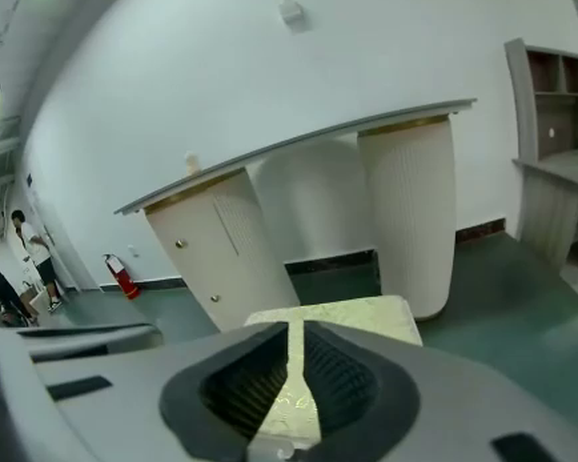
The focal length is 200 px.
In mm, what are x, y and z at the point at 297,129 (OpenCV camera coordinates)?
(39, -466, 859)

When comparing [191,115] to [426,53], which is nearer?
[426,53]

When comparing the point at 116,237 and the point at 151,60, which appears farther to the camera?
the point at 116,237

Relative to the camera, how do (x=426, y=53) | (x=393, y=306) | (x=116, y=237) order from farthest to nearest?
(x=116, y=237) → (x=426, y=53) → (x=393, y=306)

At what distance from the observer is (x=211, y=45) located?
72.3 centimetres

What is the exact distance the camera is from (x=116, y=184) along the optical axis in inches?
46.82

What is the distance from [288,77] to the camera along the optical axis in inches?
29.80

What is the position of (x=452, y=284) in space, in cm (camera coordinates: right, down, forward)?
(75.4, 25.9, 77.0)

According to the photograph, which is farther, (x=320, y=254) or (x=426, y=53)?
(x=320, y=254)

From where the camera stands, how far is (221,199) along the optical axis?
56.3 centimetres

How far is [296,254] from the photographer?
116.4 centimetres

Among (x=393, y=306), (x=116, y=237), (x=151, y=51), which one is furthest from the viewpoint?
(x=116, y=237)

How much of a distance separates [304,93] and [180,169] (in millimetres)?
791

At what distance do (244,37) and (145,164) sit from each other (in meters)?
0.926

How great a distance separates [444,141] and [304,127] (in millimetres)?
605

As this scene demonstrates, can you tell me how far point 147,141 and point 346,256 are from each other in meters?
1.367

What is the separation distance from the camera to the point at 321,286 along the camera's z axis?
1.078 m

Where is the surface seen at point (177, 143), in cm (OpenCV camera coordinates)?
(-62.3, -48.2, 98.0)

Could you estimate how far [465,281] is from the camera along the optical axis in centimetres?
75.0

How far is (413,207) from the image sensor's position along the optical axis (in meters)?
0.501

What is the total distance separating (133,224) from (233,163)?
4.534 ft

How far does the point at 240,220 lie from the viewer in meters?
0.612

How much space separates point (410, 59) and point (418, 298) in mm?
999
